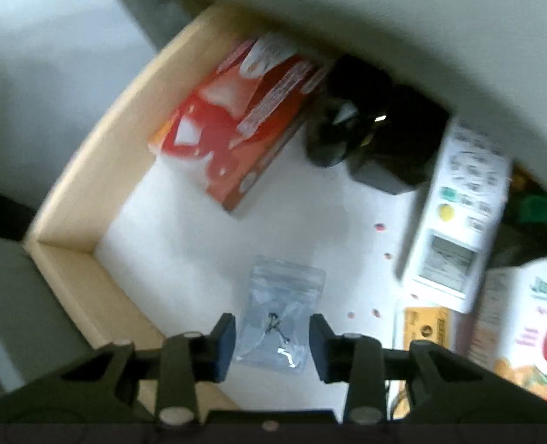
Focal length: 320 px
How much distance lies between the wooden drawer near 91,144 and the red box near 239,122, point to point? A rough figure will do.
about 11 centimetres
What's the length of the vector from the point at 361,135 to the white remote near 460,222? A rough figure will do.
about 8 centimetres
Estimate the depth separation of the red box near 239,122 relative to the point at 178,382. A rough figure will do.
about 16 centimetres
